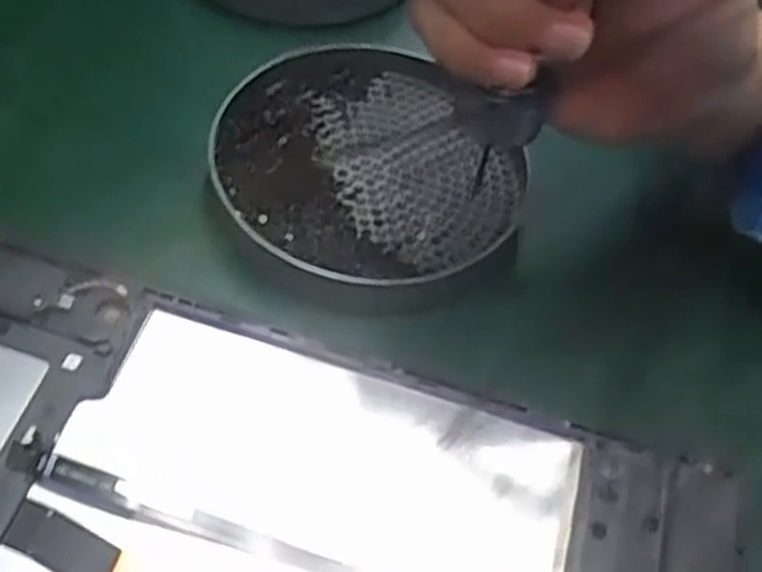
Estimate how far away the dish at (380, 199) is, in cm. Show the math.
Endpoints: (209, 178), (528, 178)
True span ≈ 11.6 cm
Span in pixels = 528 − 209 = 319 px
Focal length ≈ 910 px
Depth = focal length × true span / span in pixels = 910 × 11.6 / 319 = 33.1 cm
